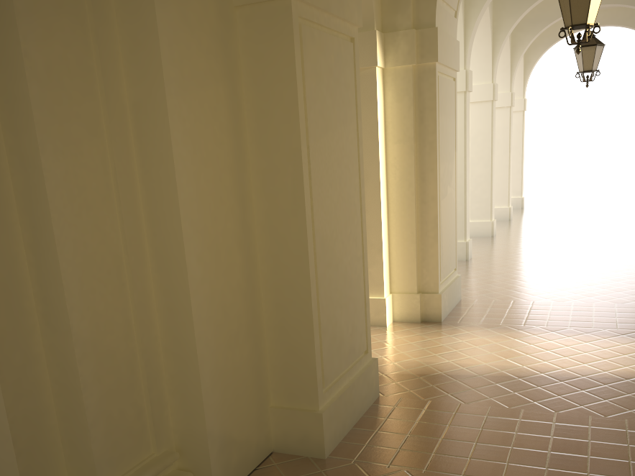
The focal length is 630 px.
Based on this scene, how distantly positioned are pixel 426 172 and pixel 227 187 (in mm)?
4880

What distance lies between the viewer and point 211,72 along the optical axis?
461cm

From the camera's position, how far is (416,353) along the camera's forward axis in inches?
309

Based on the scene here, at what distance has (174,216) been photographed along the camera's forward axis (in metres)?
4.22

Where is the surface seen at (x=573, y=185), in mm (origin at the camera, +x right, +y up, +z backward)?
(13947, 2807, -35270)

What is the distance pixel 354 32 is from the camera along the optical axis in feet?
19.5

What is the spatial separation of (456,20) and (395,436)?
267 inches

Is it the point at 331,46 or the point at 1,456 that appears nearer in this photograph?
the point at 1,456

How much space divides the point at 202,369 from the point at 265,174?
5.28 ft

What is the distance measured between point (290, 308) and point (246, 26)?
215 centimetres

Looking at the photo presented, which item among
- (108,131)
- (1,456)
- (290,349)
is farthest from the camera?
(290,349)

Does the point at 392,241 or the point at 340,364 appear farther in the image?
the point at 392,241

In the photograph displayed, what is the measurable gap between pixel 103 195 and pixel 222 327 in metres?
1.27

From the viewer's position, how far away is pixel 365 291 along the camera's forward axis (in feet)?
20.5

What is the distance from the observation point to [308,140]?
5.01 m

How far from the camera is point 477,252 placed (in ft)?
49.8

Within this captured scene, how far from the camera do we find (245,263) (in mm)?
4968

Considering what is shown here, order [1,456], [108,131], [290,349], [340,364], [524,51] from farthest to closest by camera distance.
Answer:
[524,51], [340,364], [290,349], [108,131], [1,456]

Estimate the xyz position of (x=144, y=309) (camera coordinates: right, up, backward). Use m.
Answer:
(-1.19, -0.49, -4.29)

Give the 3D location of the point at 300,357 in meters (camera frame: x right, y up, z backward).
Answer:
(-0.14, -0.98, -5.14)

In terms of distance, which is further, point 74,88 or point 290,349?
point 290,349

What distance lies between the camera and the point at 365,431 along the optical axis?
18.5ft

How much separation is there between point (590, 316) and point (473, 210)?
898cm
